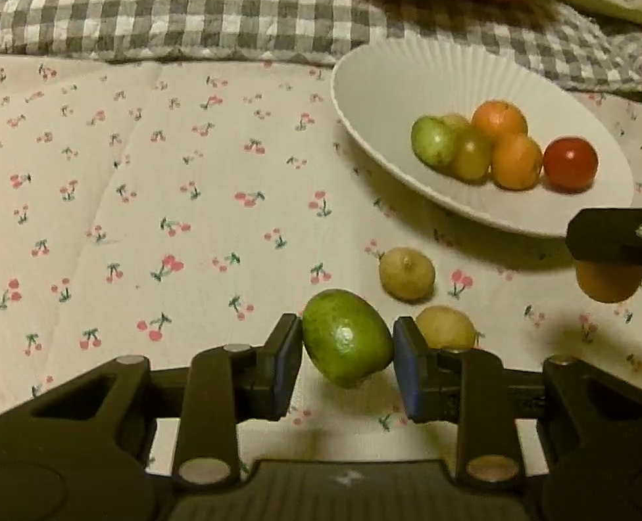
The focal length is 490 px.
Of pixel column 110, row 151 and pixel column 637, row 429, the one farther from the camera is pixel column 110, row 151.
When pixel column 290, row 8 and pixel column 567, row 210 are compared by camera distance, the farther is pixel column 290, row 8.
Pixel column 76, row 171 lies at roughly 11 inches from the camera.
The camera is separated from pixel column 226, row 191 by 11 inches.
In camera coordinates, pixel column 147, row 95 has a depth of 13 inches.
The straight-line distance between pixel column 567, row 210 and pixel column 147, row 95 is 12 inches.
